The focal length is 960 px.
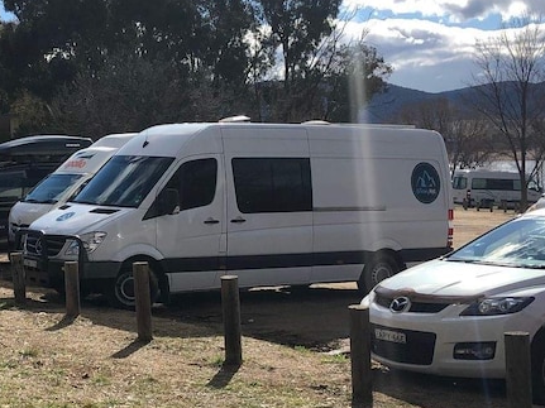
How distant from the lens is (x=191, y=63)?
156 ft

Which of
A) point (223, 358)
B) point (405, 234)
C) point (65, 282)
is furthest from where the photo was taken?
point (405, 234)

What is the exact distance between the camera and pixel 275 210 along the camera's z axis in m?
13.0

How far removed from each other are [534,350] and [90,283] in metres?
6.20

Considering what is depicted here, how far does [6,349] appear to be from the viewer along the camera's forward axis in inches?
345

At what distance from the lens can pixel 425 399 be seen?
24.1ft

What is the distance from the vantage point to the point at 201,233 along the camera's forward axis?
12.4 m

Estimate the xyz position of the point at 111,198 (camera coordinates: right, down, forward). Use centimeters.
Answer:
(-211, -7, 1254)

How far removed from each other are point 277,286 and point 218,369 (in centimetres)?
494

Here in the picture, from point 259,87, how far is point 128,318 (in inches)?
1497

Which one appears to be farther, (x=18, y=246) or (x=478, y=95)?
(x=478, y=95)

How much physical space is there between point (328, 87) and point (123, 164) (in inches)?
1485

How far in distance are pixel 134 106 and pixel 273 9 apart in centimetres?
1264

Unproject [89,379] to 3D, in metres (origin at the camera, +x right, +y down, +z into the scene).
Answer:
(-1.46, 1.40, 7.56)

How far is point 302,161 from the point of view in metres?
13.3

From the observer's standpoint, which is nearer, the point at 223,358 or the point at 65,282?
the point at 223,358

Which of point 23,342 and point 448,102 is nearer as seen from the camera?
point 23,342

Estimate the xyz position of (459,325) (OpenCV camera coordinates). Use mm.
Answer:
(1449, 942, 7490)

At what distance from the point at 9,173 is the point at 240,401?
11666 millimetres

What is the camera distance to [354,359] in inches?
280

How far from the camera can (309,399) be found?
7.02m

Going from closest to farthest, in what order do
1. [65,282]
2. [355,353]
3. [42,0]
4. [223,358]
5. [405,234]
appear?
1. [355,353]
2. [223,358]
3. [65,282]
4. [405,234]
5. [42,0]

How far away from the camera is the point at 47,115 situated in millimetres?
49551
